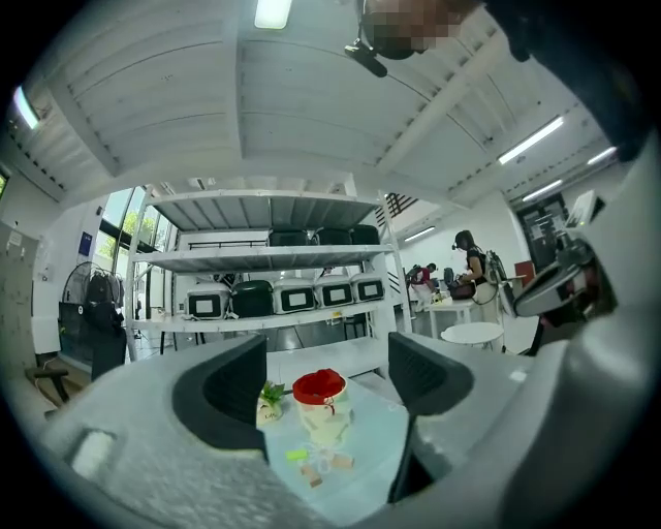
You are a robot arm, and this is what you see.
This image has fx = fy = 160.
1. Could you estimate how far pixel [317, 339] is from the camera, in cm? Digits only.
300.9
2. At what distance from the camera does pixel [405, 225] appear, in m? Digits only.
4.377
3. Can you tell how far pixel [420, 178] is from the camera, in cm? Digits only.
242.6
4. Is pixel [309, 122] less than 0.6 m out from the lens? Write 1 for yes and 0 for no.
0
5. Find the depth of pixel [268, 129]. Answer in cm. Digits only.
131.9
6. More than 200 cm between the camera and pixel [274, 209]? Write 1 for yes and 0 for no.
0
